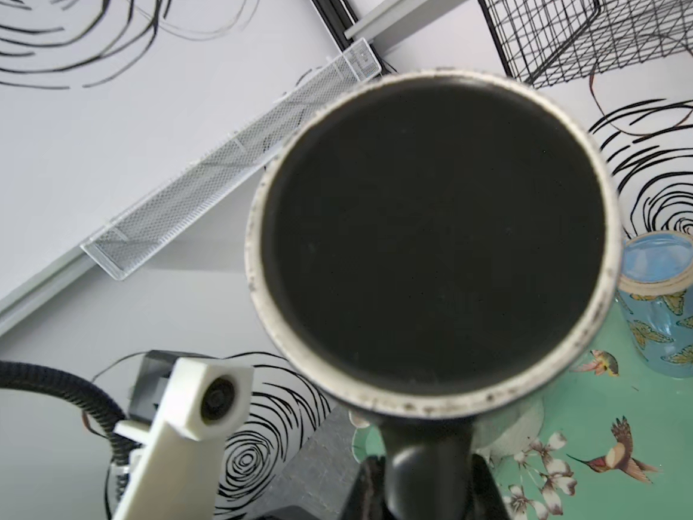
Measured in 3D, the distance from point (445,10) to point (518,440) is 532 mm.
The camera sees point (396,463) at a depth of 72 mm.
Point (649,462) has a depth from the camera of 321 mm.
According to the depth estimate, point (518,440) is 415 mm from the camera.
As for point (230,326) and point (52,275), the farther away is point (230,326).
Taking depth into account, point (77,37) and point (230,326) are 400 mm apart.
